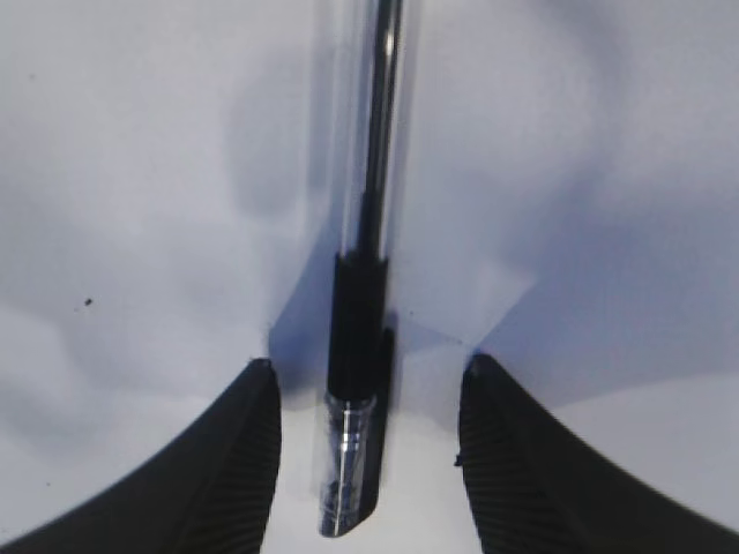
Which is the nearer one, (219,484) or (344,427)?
(219,484)

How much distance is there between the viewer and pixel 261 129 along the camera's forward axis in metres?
0.103

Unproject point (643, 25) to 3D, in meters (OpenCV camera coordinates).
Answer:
(0.043, -0.036, 0.090)

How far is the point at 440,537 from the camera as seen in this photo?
5.50 inches

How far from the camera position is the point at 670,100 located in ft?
0.308

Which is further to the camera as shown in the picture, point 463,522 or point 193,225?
point 463,522

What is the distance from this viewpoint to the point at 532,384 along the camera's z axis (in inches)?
4.68

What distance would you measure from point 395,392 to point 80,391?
0.244 feet

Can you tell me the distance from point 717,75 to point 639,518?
0.069 meters

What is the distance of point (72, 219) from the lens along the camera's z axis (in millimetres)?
116

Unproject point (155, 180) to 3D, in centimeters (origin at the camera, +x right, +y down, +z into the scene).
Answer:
(-4.2, -1.5, 11.0)

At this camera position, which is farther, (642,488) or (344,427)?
(344,427)

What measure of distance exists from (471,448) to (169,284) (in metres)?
0.070

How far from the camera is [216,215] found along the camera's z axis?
0.366 feet

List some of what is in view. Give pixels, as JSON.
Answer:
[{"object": "black-and-clear pen", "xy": [358, 324]}]

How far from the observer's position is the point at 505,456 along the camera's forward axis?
8.7 cm

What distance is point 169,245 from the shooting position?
0.115 meters
